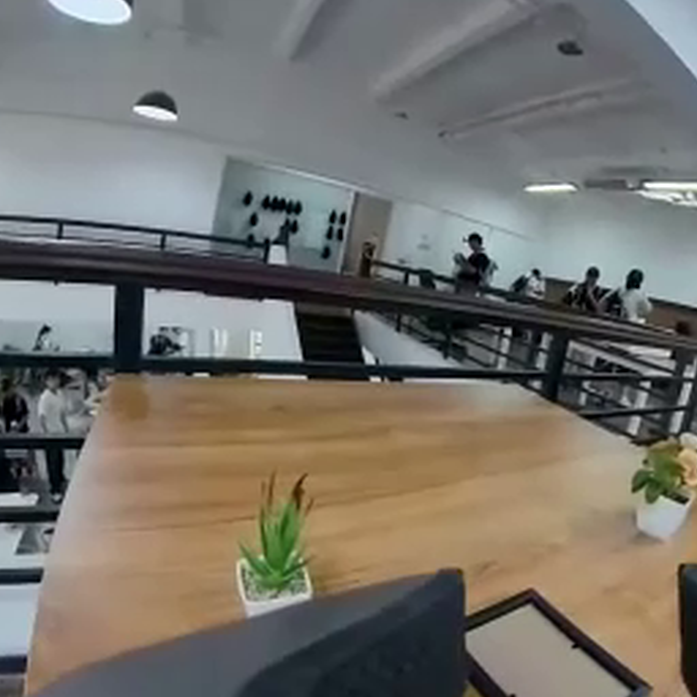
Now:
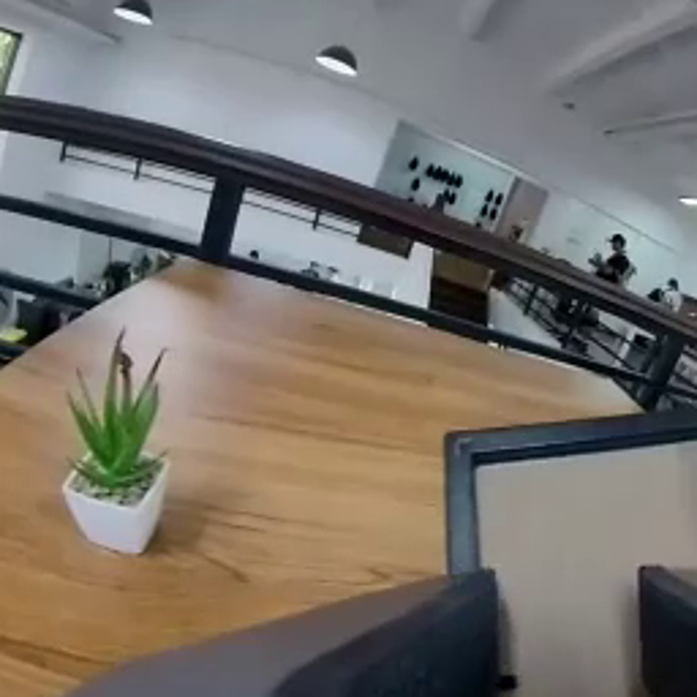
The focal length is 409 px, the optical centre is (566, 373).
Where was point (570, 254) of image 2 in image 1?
[427, 260]
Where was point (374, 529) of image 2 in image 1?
[428, 552]
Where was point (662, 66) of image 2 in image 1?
[488, 65]
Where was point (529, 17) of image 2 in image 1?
[349, 32]
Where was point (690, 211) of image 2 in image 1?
[534, 197]
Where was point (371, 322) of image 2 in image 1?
[306, 391]
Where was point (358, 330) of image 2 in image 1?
[304, 403]
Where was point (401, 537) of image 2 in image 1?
[448, 551]
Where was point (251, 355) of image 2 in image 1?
[242, 454]
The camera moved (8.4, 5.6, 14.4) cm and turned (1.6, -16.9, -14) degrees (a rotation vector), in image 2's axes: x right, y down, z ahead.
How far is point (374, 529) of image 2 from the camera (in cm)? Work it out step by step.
Match in image 1: (428, 552)
Lens distortion: too large to triangulate
Depth: about 29.8 cm
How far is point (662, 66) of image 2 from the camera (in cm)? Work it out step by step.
Match in image 1: (488, 65)
Lens distortion: too large to triangulate
Depth: about 367.4 cm
